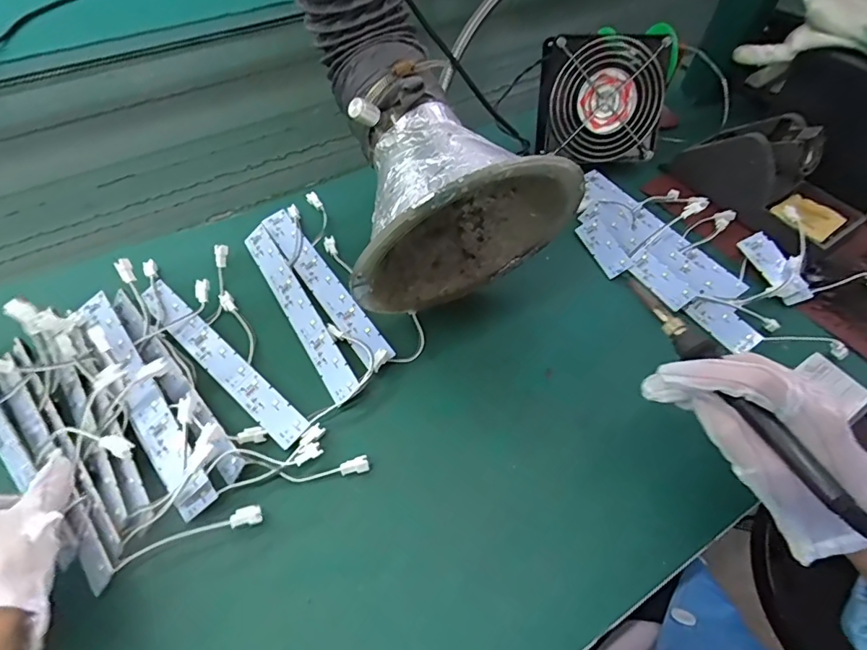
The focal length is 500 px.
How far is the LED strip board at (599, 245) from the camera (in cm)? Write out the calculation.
Edge pixels: (585, 222), (622, 273)
Actual size ≈ 6.1 cm
Size in pixels = sqrt((622 - 585)^2 + (273 - 222)^2) = 63 px
Depth = focal length * actual size / size in pixels = 500 * 6.1 / 63 = 48.4 cm
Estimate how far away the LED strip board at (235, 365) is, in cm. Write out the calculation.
Edge pixels: (148, 288), (298, 437)
Actual size ≈ 16.4 cm
Size in pixels = sqrt((298 - 148)^2 + (437 - 288)^2) = 211 px
Depth = focal length * actual size / size in pixels = 500 * 16.4 / 211 = 38.9 cm
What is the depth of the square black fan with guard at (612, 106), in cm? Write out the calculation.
Edge pixels: (538, 99), (665, 99)
Actual size ≈ 13.4 cm
Size in pixels = 665 - 538 = 127 px
Depth = focal length * actual size / size in pixels = 500 * 13.4 / 127 = 52.8 cm
